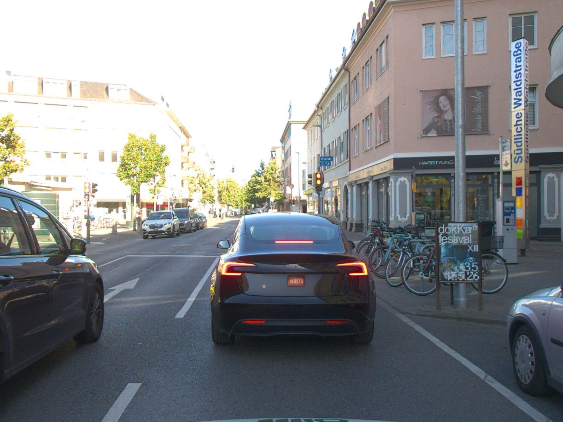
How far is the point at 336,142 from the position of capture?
45494 millimetres

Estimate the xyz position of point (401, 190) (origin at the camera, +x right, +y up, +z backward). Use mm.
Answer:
(5747, 938, -27323)

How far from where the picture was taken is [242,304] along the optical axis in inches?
233

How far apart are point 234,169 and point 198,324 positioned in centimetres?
5743

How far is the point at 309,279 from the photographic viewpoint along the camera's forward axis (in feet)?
18.8

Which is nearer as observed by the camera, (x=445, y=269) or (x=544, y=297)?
(x=544, y=297)

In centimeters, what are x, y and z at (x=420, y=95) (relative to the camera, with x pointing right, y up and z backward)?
(662, 523, -2712)

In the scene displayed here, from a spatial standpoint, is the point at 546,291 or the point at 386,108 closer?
the point at 546,291

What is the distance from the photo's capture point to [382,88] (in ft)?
98.7

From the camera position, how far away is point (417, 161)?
27058mm

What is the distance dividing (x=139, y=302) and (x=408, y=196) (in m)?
19.9

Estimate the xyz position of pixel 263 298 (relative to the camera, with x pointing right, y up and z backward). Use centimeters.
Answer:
(-18, -84, -572)

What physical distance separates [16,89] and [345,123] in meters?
54.8

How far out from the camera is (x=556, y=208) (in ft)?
83.0

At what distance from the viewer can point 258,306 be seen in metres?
5.64

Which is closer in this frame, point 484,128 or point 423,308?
point 423,308

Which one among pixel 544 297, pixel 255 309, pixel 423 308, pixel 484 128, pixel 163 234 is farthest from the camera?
pixel 163 234

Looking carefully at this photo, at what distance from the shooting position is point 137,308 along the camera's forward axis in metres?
8.81

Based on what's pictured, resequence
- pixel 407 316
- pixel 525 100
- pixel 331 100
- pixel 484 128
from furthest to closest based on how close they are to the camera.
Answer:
pixel 331 100 → pixel 484 128 → pixel 525 100 → pixel 407 316

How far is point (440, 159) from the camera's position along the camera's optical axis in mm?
26816

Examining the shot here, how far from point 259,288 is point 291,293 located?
34 cm

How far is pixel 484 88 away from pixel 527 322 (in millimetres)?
23236

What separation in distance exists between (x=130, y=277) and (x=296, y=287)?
8.02m
